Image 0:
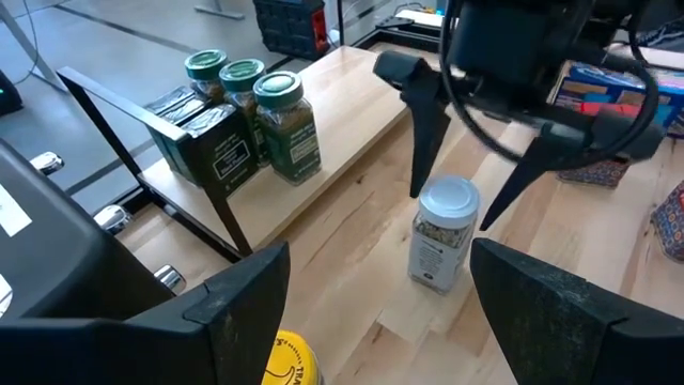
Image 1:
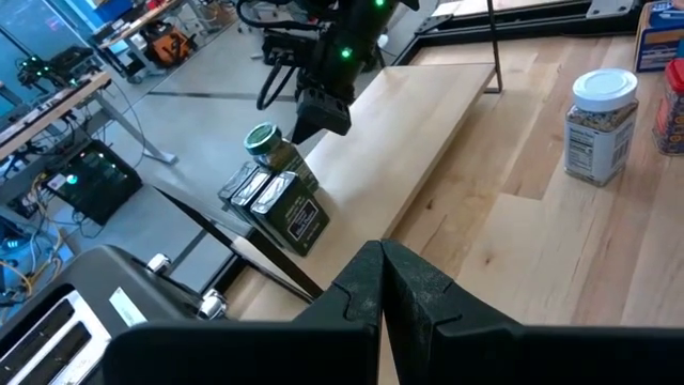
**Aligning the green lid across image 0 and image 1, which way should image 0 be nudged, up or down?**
down

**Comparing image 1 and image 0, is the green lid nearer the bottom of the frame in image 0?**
no

